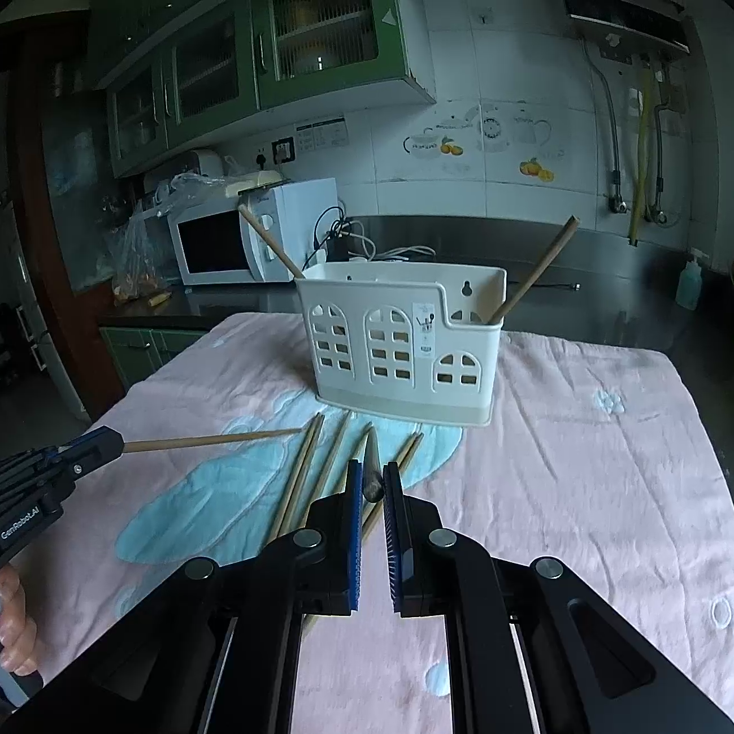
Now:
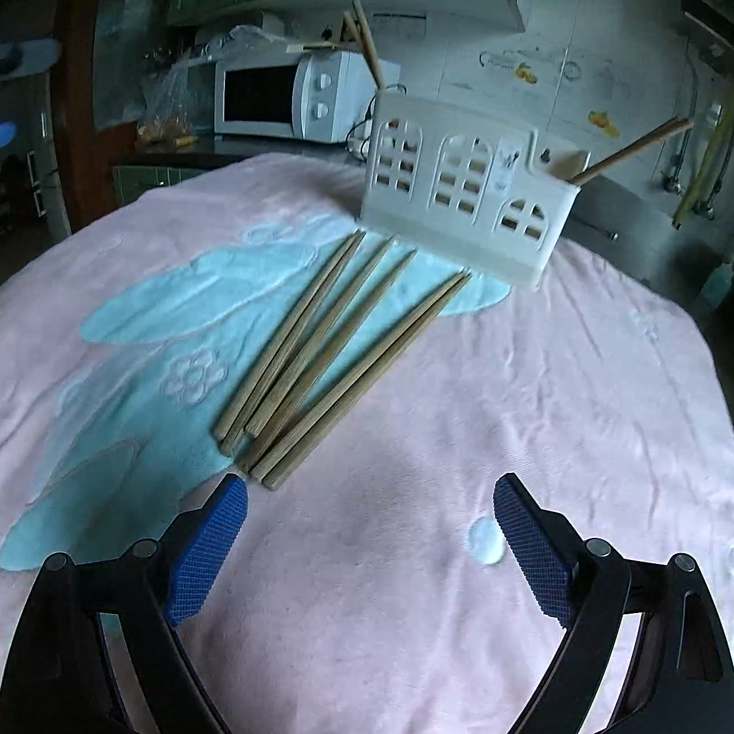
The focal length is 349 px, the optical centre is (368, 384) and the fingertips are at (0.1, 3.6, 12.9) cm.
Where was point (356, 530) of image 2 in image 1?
[344, 685]
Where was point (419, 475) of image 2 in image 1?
[384, 640]
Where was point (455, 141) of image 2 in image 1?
[374, 317]
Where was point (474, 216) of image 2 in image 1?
[412, 379]
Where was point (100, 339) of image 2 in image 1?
[134, 558]
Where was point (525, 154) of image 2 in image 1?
[439, 312]
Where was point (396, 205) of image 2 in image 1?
[345, 383]
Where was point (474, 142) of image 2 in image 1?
[390, 314]
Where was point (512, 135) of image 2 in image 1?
[423, 297]
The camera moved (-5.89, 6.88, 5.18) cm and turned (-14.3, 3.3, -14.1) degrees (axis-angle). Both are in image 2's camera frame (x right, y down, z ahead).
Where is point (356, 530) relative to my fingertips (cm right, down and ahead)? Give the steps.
In image 1: (344, 685)
Lens distortion: too large to triangulate
Estimated depth ≈ 13.5 cm
Right of the camera ≈ -0.5 cm
Down from the camera ≈ 6.1 cm
From the fingertips = (right, down, depth) - fingertips = (-0.5, 6.1, 13.5) - (0.1, 3.6, 12.9) = (-0.6, 2.5, 0.6) cm
Between the fingers? no
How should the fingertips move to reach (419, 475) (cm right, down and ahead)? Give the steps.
In image 1: (384, 640)
Lens distortion: too large to triangulate
Estimated depth ≈ 15.5 cm
Right of the camera ≈ 2.3 cm
Down from the camera ≈ 4.2 cm
From the fingertips = (right, down, depth) - fingertips = (2.3, 4.2, 15.5) - (0.1, 3.6, 12.9) = (2.2, 0.6, 2.6) cm
Between the fingers? no
